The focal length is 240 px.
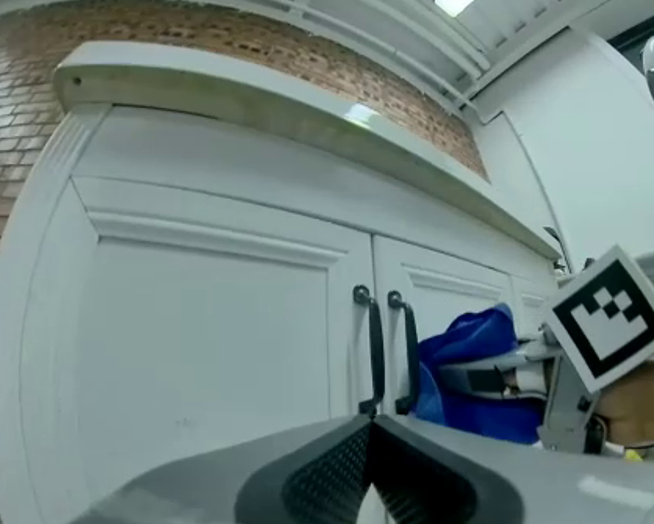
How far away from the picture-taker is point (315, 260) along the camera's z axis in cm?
21.6

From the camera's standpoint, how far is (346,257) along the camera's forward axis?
228 millimetres

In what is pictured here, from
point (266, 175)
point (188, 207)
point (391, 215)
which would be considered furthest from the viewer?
point (391, 215)

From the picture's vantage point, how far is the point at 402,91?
1.478 m

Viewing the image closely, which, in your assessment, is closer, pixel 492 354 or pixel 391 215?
pixel 492 354

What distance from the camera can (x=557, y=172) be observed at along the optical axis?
3.630 ft

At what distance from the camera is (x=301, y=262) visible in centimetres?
21.1

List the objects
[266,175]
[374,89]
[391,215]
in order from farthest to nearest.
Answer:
[374,89] → [391,215] → [266,175]

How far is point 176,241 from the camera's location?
0.173 m

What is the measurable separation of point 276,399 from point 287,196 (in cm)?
17.6

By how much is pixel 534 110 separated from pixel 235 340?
7.683 feet

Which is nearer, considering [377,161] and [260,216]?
[260,216]

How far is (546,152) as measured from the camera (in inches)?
46.66

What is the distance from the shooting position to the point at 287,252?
0.207 meters

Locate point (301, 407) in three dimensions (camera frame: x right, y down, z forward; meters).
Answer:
(-0.023, 0.112, 0.164)

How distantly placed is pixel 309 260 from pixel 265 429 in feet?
0.470

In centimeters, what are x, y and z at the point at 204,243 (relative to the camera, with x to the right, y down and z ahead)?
(-9.7, -1.6, 18.2)

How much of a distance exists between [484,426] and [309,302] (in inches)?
7.54

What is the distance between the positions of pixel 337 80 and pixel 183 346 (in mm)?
1477

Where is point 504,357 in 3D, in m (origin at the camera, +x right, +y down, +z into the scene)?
(0.131, 0.069, 0.136)

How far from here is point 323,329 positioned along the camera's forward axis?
0.196 metres

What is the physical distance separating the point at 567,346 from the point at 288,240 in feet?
0.720

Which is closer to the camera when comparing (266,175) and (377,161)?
(266,175)
